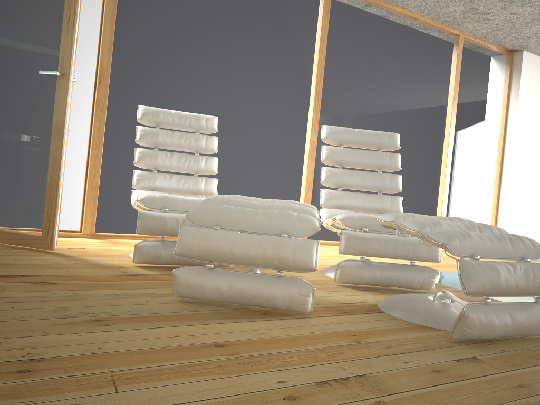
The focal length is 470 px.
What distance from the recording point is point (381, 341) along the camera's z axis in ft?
5.26

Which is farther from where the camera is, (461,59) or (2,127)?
(461,59)

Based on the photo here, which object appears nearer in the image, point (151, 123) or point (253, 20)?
point (151, 123)

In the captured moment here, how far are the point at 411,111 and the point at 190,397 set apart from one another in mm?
4436

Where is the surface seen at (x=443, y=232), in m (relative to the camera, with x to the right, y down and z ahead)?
(0.67, 0.17, 1.80)

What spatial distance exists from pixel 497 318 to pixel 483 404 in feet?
1.92

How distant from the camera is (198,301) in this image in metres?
1.89

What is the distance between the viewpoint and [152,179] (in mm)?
3041

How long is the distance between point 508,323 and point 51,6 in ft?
9.17

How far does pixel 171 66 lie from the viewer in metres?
3.62

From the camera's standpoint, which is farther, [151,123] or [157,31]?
[157,31]

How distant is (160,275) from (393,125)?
329 centimetres

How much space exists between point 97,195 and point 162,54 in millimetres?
1174

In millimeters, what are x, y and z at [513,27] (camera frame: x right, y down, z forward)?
(2591, -1717, 4976)

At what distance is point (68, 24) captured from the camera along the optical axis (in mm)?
2634

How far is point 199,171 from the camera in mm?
3221

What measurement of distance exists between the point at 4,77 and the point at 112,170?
0.95 m

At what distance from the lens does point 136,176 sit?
303 cm

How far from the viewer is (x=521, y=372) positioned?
144cm

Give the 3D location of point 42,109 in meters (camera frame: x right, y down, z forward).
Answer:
(-1.30, -0.45, 2.68)

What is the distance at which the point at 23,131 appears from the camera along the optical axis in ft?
8.89

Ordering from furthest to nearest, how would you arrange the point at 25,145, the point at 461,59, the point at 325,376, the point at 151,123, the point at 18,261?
the point at 461,59
the point at 151,123
the point at 25,145
the point at 18,261
the point at 325,376

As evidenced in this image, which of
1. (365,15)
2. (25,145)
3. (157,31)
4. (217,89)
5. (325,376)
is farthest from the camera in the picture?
(365,15)
